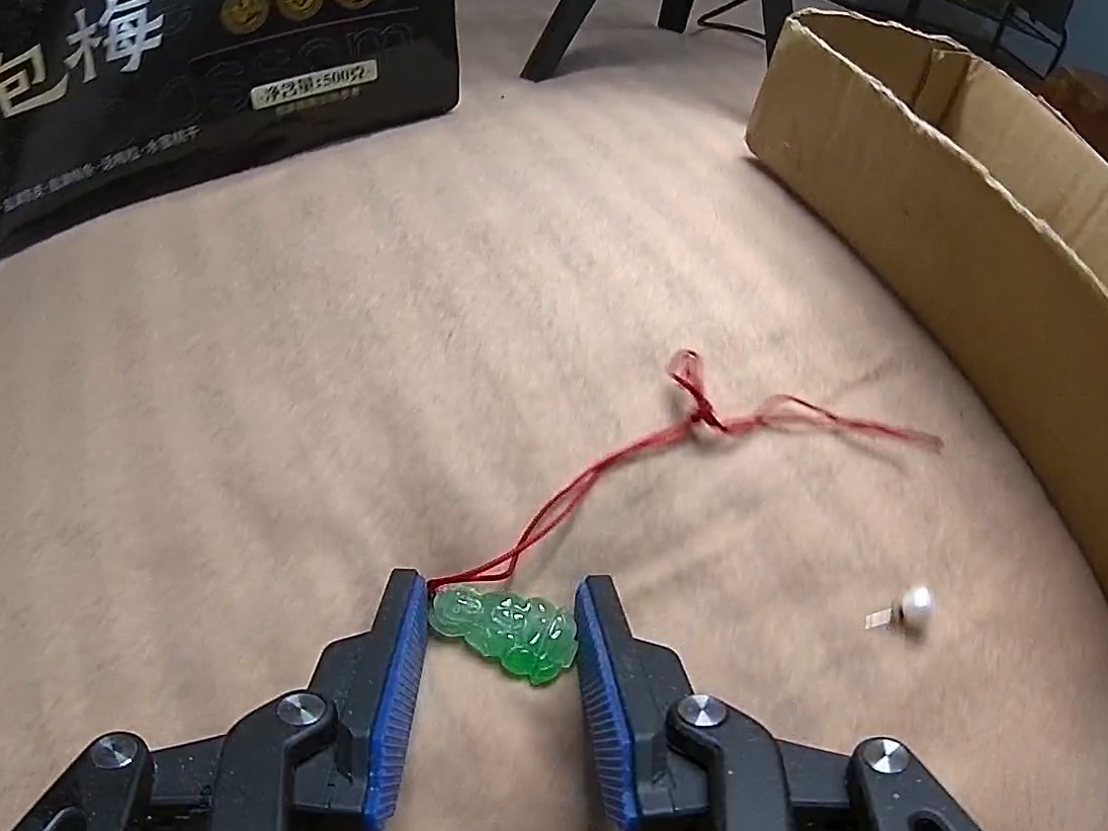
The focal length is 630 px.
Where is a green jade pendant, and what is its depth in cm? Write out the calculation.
Pixel: (529, 638)
Edge pixels: (488, 659), (519, 595)
Apparent size = sqrt((519 - 488)^2 + (659 - 595)^2) = 71 px
Real size ≈ 1.4 cm
Distance = focal length * real size / apparent size = 630 * 1.4 / 71 = 12.4 cm
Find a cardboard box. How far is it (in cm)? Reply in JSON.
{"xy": [1012, 241], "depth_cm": 12.0}
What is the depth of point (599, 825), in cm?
9.9
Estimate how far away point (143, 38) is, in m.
0.157
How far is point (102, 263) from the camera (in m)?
0.173
